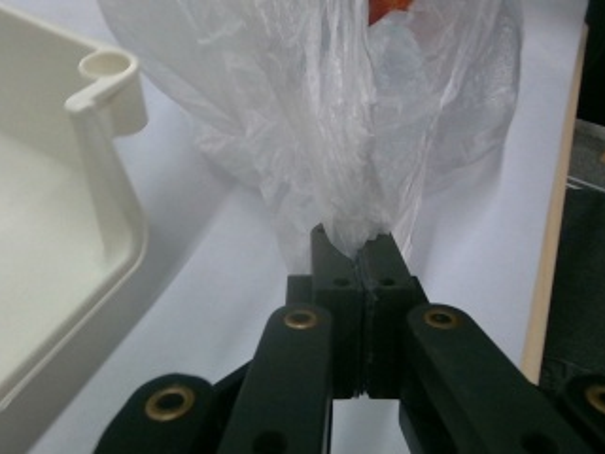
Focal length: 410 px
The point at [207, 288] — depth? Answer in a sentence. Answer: The z-distance from the camera to the point at [207, 288] is 7.3 in.
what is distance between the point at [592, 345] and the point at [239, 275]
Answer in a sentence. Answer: From the point at [592, 345] to the point at [239, 275] it is 9.3 in.
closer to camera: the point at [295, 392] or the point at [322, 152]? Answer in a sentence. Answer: Of the two, the point at [295, 392] and the point at [322, 152], the one nearest the camera is the point at [295, 392].
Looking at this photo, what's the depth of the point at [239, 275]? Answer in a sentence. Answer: Along the camera's viewing axis, the point at [239, 275] is 7.6 in out.
